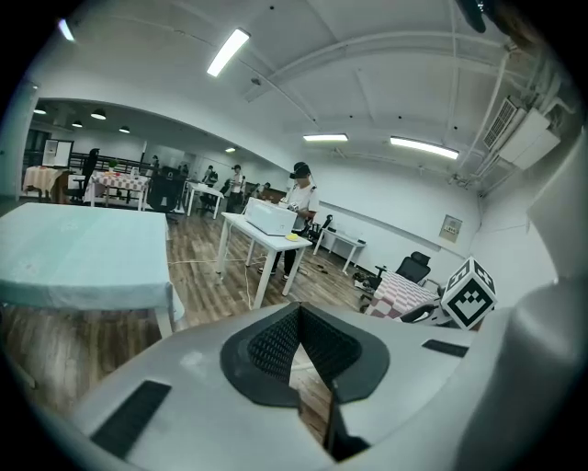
<question>i need the depth for pixel 223,164
Report lengths in feet.</question>
<answer>Roughly 14.1ft from the viewpoint.</answer>
<question>Say which is more distant from the camera: the walls at 395,199 or pixel 341,279.</question>
<answer>Probably the walls at 395,199.</answer>
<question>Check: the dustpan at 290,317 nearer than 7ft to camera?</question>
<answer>I can't spot any dustpan.</answer>
